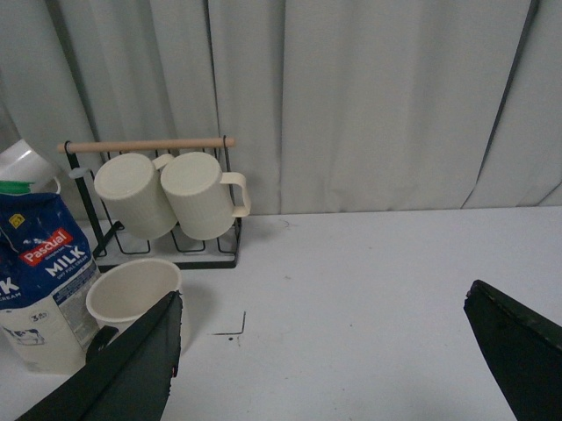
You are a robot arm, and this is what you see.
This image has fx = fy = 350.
Quick one: fingertip distance to the milk at (39, 281), in cm? No need to be exact. Number only.
Answer: 31
